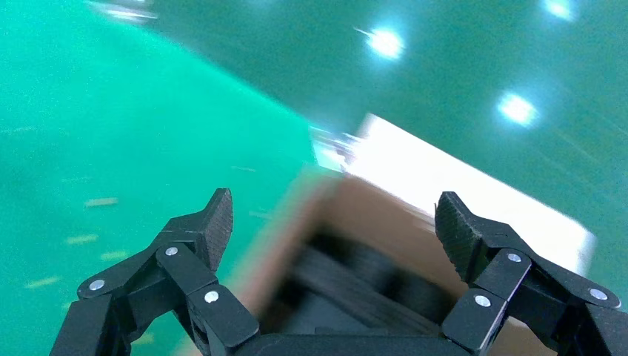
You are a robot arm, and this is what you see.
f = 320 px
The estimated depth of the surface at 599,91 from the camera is 0.54 m.
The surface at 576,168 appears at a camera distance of 0.50 m.
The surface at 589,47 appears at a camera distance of 0.57 m.
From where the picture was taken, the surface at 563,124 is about 0.52 m away.
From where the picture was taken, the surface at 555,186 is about 0.49 m away.
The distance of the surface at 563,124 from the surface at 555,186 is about 0.11 m.
